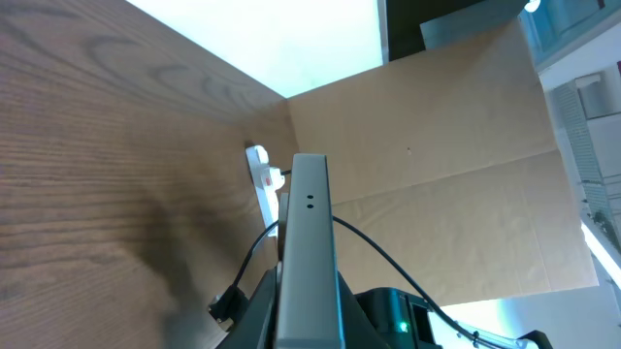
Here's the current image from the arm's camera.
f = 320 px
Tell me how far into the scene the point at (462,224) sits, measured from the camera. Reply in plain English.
I'd estimate 969 millimeters.
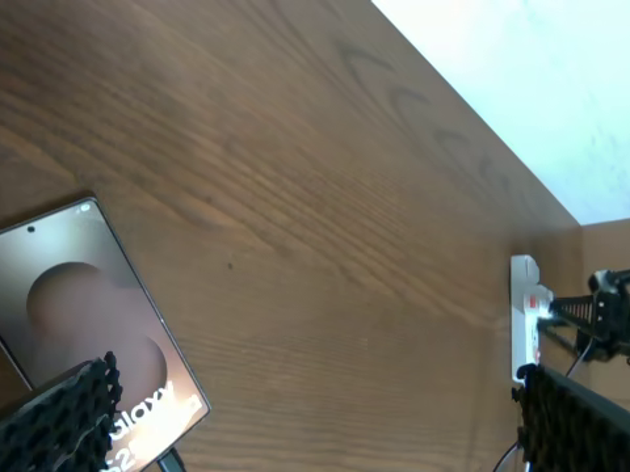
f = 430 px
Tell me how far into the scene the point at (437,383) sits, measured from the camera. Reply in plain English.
I'd estimate 510 millimeters.
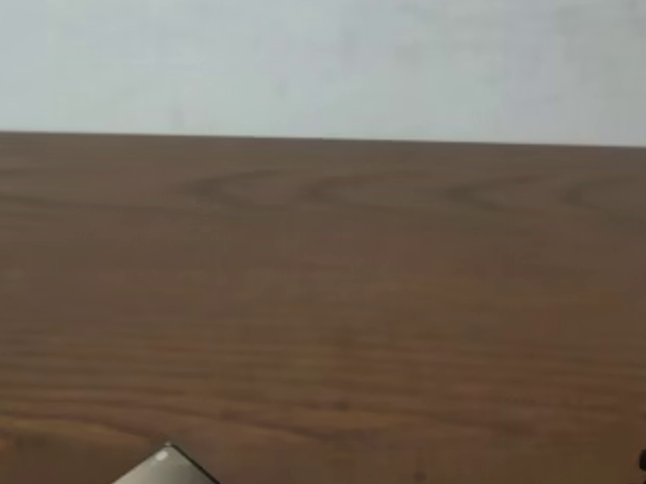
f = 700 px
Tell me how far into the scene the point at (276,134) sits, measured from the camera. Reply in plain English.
I'd estimate 619 millimeters.
